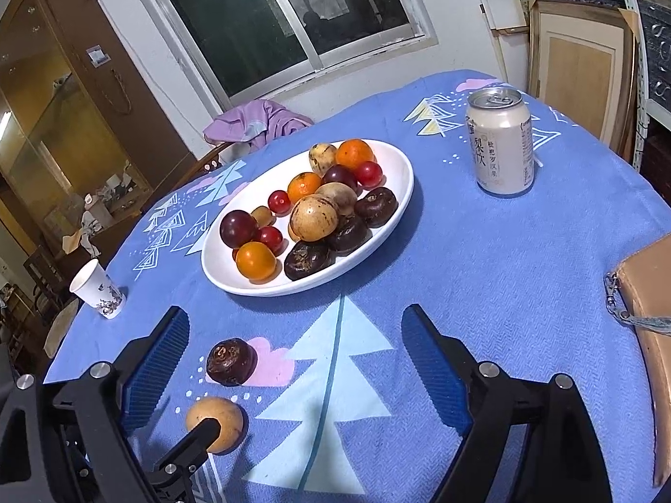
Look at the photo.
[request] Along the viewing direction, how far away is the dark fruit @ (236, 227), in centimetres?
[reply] around 29.3 cm
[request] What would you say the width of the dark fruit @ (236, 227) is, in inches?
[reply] around 1.5 in
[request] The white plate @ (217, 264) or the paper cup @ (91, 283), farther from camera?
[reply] the paper cup
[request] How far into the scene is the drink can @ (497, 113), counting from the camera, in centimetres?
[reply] around 19.0 cm
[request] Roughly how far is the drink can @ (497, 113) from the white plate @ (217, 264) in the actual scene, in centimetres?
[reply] around 31.6 cm
